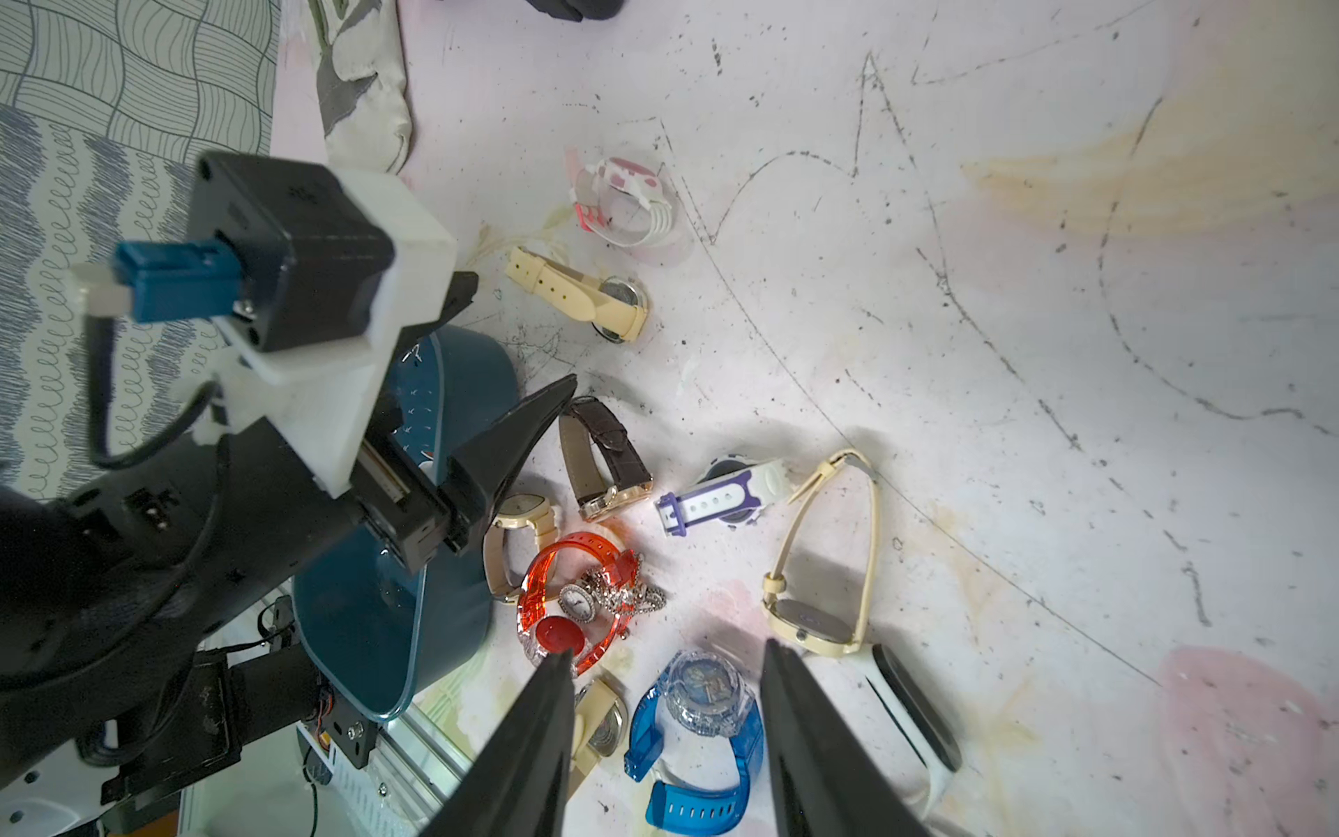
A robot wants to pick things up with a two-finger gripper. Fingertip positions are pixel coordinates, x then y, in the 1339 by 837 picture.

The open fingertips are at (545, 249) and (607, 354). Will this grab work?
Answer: Yes

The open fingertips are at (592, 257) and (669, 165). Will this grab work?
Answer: No

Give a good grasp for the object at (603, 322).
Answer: [[551, 322], [600, 259]]

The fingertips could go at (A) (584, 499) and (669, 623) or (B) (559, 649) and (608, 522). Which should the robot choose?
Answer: B

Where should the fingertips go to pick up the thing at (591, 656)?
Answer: [[562, 651], [615, 529]]

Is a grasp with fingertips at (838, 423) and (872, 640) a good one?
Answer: No

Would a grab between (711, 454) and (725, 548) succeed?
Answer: Yes

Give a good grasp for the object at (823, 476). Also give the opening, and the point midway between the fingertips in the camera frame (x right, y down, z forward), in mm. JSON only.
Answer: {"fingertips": [[758, 437], [793, 642]], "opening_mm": 88, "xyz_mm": [52, 56, 217]}

